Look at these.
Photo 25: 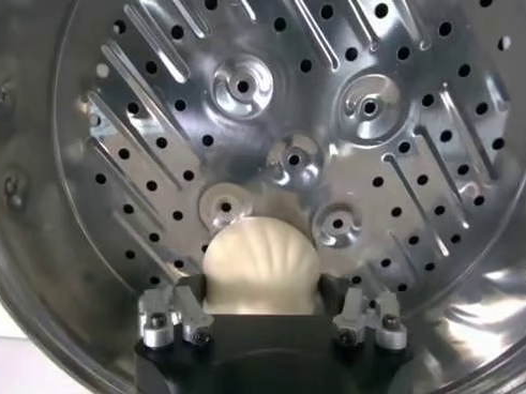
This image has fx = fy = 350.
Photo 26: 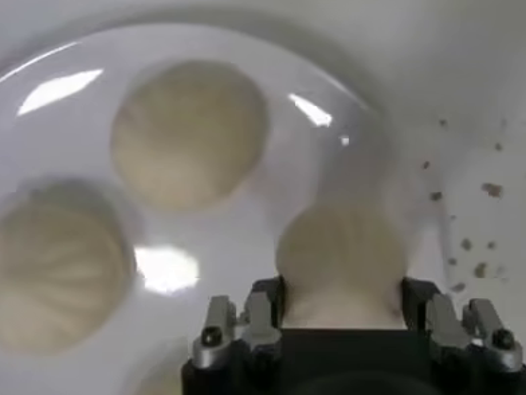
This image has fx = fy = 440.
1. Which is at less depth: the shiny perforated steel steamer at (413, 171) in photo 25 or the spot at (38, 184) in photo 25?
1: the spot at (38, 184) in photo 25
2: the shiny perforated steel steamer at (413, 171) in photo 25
1
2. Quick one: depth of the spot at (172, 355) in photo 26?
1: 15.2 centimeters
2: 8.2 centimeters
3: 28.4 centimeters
3
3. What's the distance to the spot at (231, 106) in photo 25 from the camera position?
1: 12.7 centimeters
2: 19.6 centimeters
2
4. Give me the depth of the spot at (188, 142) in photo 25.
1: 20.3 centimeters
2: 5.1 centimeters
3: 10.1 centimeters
1
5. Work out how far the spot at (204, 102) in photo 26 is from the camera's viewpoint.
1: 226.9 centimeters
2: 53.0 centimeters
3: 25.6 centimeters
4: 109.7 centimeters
3
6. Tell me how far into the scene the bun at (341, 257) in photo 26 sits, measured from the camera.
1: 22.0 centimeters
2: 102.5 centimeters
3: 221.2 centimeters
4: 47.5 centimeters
1
